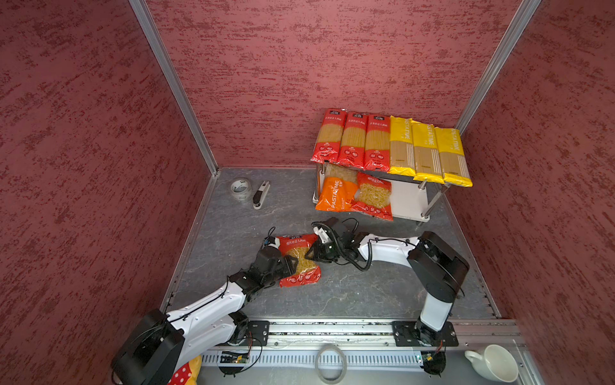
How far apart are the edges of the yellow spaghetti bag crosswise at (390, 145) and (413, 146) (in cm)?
7.8
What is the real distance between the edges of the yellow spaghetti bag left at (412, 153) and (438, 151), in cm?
8.6
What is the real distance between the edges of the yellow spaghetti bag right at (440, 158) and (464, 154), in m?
0.08
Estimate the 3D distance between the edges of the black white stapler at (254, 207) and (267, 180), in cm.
14.4
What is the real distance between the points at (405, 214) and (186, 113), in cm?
102.6
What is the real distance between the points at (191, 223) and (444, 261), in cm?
101.5
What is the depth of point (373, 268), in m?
0.90
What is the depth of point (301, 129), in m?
1.07
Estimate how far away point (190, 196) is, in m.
1.05
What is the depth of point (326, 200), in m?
0.97
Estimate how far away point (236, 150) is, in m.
1.18
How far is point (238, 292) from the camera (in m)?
0.59
